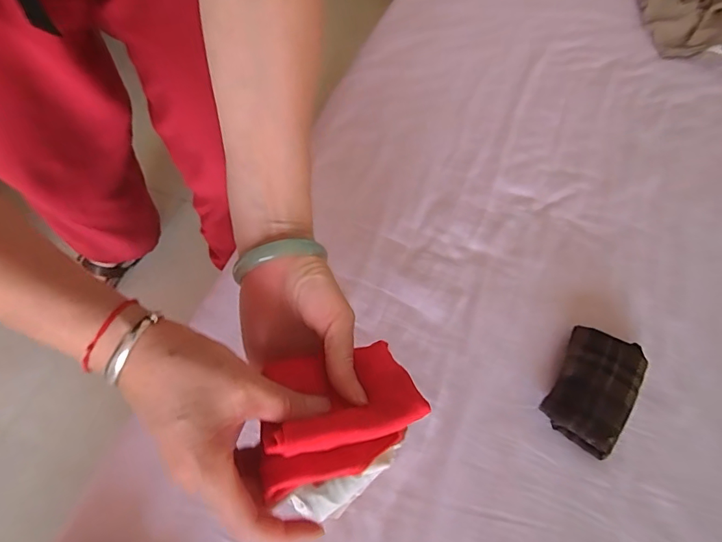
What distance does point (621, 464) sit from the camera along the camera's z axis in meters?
0.40

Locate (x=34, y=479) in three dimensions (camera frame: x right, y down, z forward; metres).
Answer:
(-0.594, 0.379, 0.827)

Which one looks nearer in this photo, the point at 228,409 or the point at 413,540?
the point at 228,409

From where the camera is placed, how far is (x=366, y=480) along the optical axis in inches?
14.61

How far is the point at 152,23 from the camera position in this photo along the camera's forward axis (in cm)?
43.3

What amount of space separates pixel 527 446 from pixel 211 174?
48.2 centimetres

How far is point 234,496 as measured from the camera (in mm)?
236

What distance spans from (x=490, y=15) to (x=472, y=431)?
2.217ft

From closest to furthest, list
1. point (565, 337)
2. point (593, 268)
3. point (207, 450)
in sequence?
point (207, 450)
point (565, 337)
point (593, 268)

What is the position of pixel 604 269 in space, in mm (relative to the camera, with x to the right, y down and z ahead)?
(271, -2, 506)

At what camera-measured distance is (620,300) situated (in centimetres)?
48.2

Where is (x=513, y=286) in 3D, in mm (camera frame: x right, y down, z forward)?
(164, 17, 487)

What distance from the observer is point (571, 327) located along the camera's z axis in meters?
0.45

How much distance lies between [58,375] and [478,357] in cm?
90.6

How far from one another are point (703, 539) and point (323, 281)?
385 millimetres

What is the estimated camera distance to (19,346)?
3.062ft

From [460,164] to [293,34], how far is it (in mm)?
332

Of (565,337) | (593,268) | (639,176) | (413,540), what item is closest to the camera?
(413,540)

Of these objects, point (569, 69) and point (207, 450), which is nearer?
point (207, 450)

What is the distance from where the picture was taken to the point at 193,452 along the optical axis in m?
0.23

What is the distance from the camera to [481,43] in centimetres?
71.1

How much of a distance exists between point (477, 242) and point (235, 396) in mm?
353

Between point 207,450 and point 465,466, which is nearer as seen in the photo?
point 207,450
